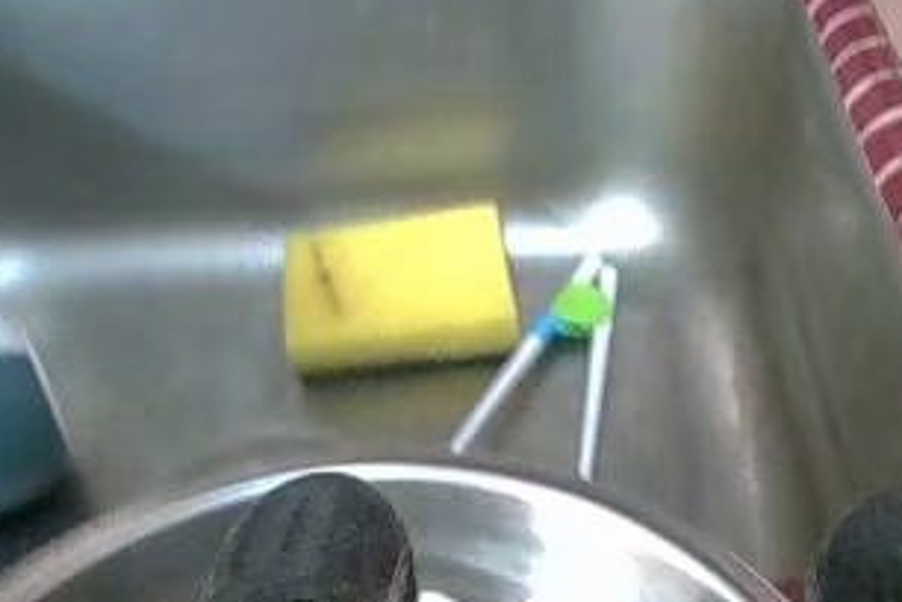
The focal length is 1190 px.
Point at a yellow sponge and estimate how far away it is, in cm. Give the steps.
Pixel: (414, 287)
Edge pixels: (284, 313), (508, 275)
Size in pixels = √((508 - 284)² + (313 - 275)²) = 227 px
Physical size ≈ 9.2 cm
Distance from the camera = focal length × physical size / size in pixels = 1190 × 9.2 / 227 = 48.2 cm
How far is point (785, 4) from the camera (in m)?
0.40
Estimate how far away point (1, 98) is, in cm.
47.8
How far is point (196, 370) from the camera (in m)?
0.49
